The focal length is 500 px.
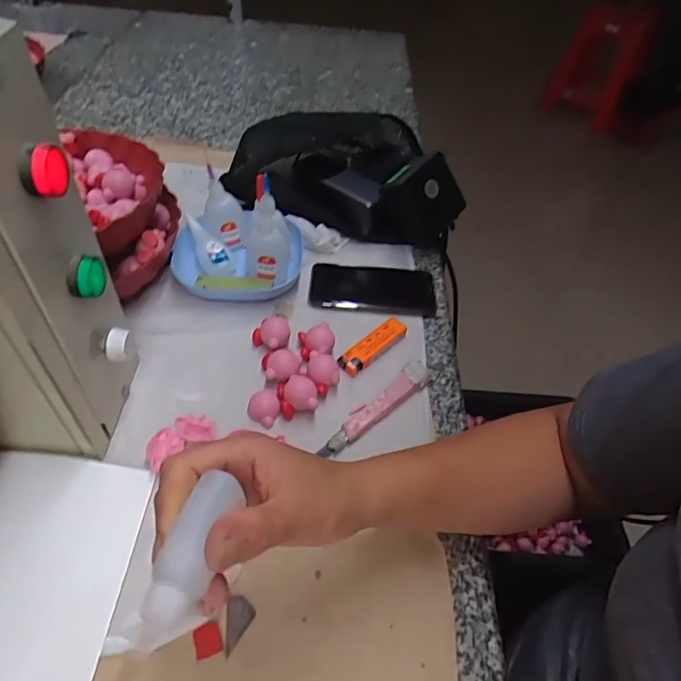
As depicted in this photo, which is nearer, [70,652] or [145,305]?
[70,652]

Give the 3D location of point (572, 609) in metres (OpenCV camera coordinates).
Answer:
(0.178, 0.206, 0.382)

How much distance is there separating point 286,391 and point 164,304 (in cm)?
17.4

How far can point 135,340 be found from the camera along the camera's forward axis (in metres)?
0.483

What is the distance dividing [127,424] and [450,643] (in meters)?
0.303

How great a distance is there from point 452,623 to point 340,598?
0.255 ft

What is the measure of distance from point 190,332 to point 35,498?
0.195 metres

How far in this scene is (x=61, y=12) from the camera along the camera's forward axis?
1.088 meters

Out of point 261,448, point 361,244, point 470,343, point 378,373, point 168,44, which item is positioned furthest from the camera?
point 470,343

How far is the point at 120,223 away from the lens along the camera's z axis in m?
0.444

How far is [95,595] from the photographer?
351 millimetres

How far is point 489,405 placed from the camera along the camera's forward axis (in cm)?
121.2

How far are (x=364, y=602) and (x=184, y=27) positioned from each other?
3.927 ft

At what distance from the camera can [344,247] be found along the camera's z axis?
599 millimetres

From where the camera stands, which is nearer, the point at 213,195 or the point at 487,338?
the point at 213,195

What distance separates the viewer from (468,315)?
1.276 m

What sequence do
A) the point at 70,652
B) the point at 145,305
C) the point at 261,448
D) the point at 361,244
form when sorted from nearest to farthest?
the point at 261,448 < the point at 70,652 < the point at 145,305 < the point at 361,244

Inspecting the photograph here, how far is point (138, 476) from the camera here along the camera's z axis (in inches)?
15.30

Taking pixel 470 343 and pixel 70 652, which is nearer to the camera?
pixel 70 652

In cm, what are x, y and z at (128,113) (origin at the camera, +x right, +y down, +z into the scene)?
(-34.7, -37.2, 81.8)

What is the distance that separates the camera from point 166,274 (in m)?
0.534

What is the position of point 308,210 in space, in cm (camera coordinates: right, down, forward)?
(-3.8, -15.4, 59.4)

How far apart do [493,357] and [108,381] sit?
3.560 feet
